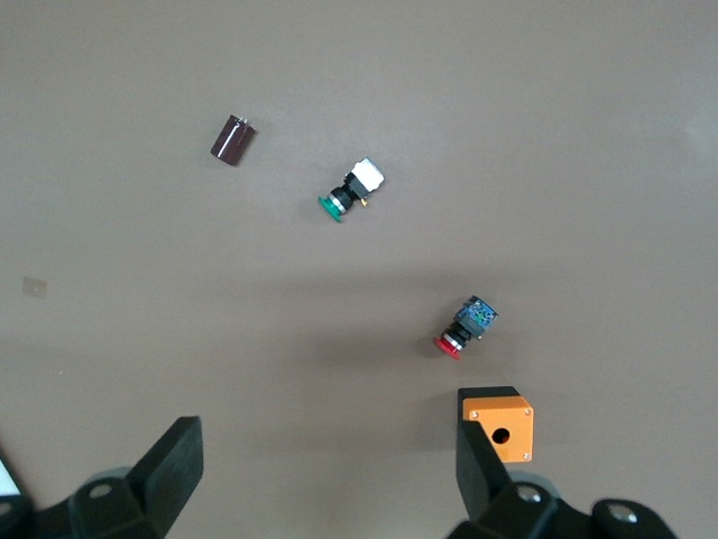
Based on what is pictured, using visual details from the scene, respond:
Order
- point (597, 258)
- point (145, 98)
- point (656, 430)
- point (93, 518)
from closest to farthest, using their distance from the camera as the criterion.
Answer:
point (93, 518) < point (145, 98) < point (597, 258) < point (656, 430)

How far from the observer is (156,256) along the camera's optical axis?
545mm

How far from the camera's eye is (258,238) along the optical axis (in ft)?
1.779

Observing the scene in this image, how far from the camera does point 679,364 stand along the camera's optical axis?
57.4 cm

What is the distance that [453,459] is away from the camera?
593 millimetres

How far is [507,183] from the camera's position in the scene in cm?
53.4

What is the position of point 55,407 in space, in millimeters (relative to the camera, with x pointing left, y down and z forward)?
(411, 182, 576)

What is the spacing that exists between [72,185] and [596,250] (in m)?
0.660

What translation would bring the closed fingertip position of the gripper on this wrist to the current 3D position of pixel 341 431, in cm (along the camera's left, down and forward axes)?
(1.6, 15.7, 42.1)

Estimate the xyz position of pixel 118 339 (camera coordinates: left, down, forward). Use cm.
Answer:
(31.7, 8.9, 56.2)

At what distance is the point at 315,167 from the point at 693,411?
0.600 meters

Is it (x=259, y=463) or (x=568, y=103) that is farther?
(x=259, y=463)

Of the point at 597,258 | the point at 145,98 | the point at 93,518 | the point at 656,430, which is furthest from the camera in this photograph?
the point at 656,430

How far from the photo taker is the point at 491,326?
563 millimetres

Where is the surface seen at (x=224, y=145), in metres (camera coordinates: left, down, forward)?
(0.158, -0.145, 0.499)

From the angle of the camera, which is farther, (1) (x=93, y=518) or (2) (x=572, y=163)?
(2) (x=572, y=163)

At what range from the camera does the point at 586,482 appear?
59.9cm

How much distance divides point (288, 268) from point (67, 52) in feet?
1.187

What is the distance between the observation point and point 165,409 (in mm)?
578

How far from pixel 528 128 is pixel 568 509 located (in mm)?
501

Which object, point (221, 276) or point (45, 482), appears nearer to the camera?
point (221, 276)

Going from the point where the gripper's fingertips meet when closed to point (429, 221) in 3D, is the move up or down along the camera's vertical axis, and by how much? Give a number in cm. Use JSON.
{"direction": "up", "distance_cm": 12.1}

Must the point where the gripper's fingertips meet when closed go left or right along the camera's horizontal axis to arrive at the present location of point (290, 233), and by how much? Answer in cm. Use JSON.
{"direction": "left", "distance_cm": 7.9}

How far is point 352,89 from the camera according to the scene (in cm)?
51.5

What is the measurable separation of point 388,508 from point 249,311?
337mm

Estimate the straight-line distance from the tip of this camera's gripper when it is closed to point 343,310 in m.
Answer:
0.395

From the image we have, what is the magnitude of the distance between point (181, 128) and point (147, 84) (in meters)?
0.063
